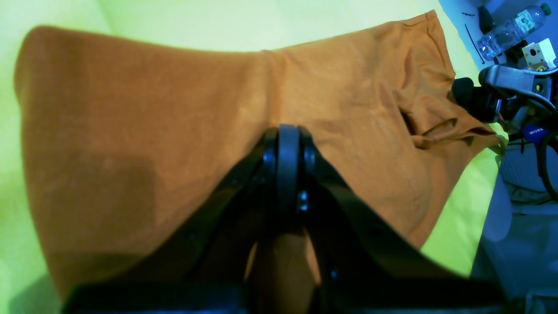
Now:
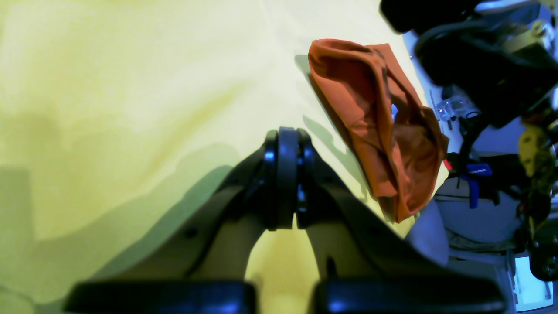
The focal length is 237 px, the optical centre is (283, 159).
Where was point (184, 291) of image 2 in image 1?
on the gripper
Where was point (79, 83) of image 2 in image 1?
out of view
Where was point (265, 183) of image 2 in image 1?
on the gripper
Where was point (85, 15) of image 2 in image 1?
out of view
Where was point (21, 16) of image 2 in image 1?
out of view
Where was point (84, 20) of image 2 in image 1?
out of view
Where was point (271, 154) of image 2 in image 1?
on the gripper
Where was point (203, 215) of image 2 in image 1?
on the gripper
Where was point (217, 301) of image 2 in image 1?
on the gripper
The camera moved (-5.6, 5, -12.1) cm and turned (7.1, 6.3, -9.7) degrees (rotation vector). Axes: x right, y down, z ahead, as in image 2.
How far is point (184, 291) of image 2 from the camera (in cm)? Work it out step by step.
Match in image 1: it moves with the camera, so can't triangulate
Estimated depth ~ 3.9 cm
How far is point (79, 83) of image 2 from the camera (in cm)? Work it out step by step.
Match in image 1: out of view, so can't triangulate
Estimated depth ~ 10.4 cm
